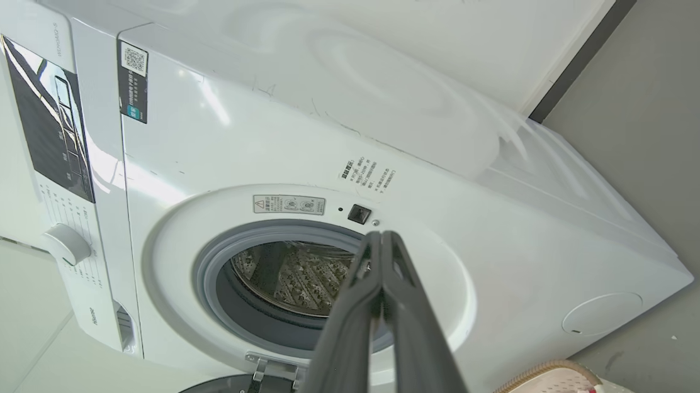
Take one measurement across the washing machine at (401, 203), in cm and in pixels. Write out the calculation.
Physical size: about 87.4 cm
Edges: (40, 203), (627, 203)
Size in pixels = 627 - 40 = 587 px
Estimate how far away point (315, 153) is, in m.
0.288
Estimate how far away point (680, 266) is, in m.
0.404
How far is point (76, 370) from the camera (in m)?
1.051
